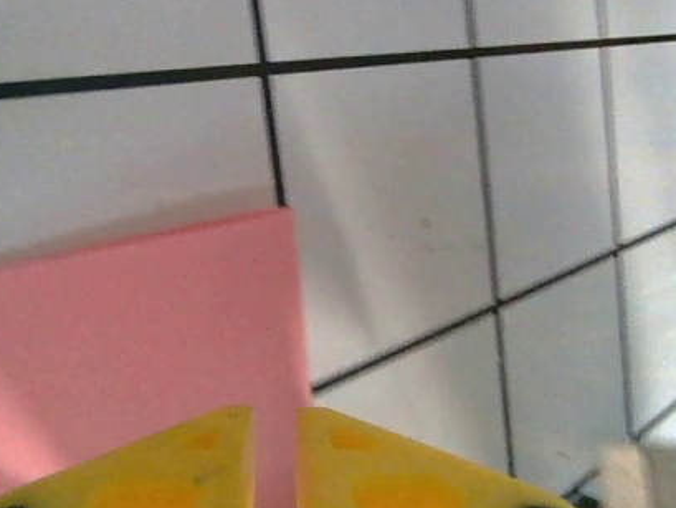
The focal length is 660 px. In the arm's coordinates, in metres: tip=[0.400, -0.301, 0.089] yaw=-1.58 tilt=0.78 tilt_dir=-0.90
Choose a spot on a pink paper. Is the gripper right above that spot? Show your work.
Pink paper: pixel (80, 353)
Spot straight below the gripper: (66, 339)
Offset right in the picture ~ 0.003 m
Offset up in the picture ~ -0.004 m
Picture right, in the arm's axes = (cos(yaw), sin(yaw)) = (cos(-1.58), sin(-1.58)) = (-0.009, -1.000)
Picture up, in the arm's axes = (-sin(yaw), cos(yaw)) = (1.000, -0.009)
Move = offset right * picture right + offset up * picture up = 0.003 * (-0.009, -1.000) + (-0.004) * (1.000, -0.009) = (-0.004, -0.003) m
Target = tip + move = (0.400, -0.301) + (-0.004, -0.003) = (0.396, -0.304) m
Length of the move = sqrt((-0.004)**2 + (-0.003)**2) = 0.005 m
Lined up (within 0.02 m)? 0.005 < 0.02, so yes
